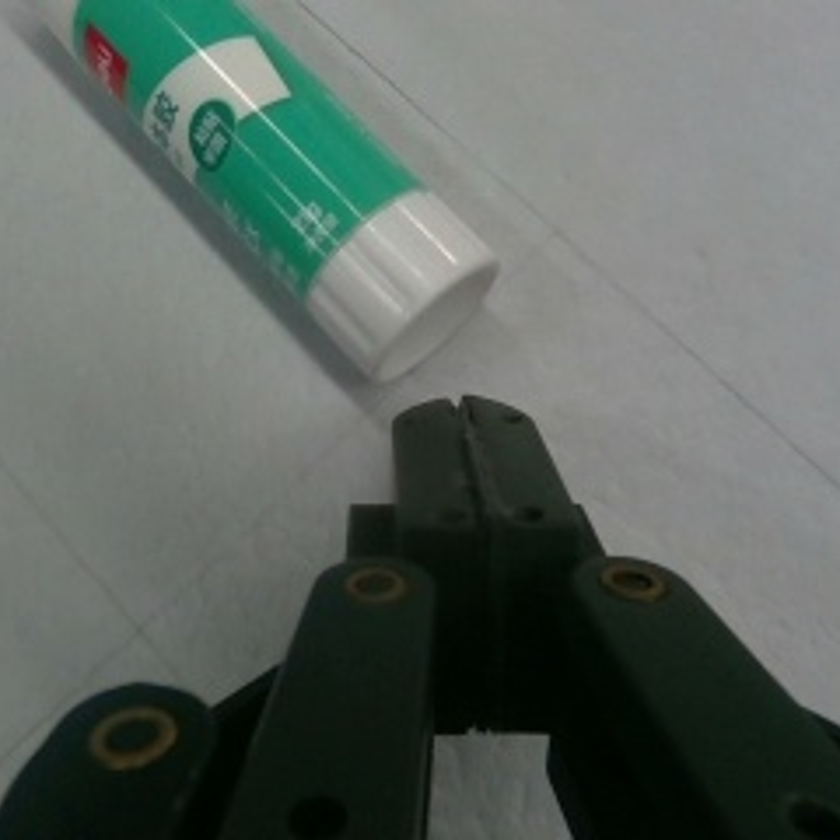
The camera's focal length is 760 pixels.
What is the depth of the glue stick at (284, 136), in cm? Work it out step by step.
Real size ~ 2.3 cm
Opposite edges: (211, 203), (330, 95)
Apparent size = sqrt((330 - 211)**2 + (203 - 95)**2) = 161 px
Depth = focal length * real size / apparent size = 760 * 2.3 / 161 = 10.9 cm
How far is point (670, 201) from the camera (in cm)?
12.4
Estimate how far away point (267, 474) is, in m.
0.122
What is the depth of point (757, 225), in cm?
12.2
